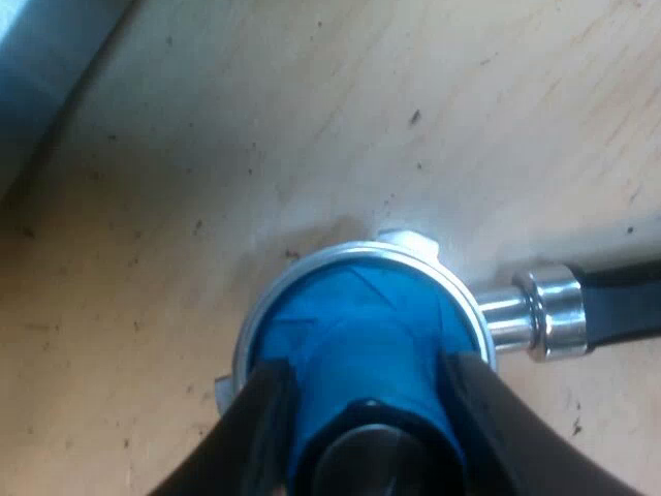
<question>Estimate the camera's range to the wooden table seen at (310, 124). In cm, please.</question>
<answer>17.3 centimeters</answer>
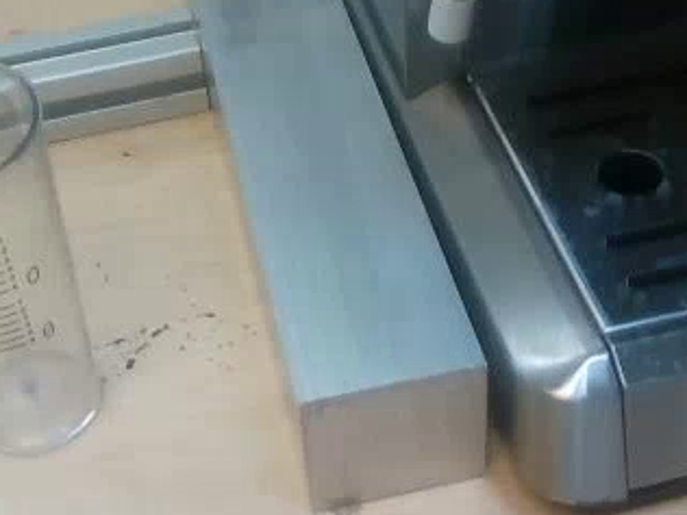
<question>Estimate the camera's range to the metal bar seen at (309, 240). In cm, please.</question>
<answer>37.8 centimeters</answer>
